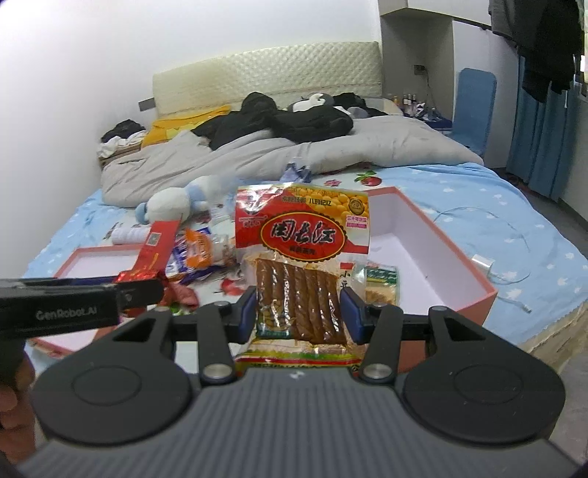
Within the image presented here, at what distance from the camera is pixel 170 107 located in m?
1.898

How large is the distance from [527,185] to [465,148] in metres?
1.624

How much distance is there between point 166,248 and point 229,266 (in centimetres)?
36.6

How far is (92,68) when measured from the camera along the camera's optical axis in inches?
58.07

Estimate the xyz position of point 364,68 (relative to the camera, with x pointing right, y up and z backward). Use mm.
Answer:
(521, 1253, -1835)

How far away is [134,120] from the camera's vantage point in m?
1.996

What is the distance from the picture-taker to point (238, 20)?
164.4 cm

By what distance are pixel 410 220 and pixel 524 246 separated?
32.9 cm

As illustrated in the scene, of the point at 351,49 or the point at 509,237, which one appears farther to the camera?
the point at 351,49

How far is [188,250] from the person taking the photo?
53.9 centimetres

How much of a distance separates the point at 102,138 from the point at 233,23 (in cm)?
139.8

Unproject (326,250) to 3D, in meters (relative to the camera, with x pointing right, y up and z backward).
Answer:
(0.017, -0.013, -0.164)

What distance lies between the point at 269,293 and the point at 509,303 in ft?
1.558

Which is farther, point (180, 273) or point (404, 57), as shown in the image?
point (404, 57)

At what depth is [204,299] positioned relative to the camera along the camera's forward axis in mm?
501

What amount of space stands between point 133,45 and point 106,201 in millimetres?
1686

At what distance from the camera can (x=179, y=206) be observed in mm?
687

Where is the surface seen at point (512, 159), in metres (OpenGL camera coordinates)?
(1.946, 0.632, -1.851)

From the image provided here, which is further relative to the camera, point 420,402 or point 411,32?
point 411,32

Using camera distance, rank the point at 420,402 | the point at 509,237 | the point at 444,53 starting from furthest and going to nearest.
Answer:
1. the point at 444,53
2. the point at 509,237
3. the point at 420,402

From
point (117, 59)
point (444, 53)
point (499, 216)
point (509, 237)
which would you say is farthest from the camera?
point (117, 59)

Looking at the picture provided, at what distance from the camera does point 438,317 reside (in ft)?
0.269

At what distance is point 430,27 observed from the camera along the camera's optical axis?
151.3 centimetres
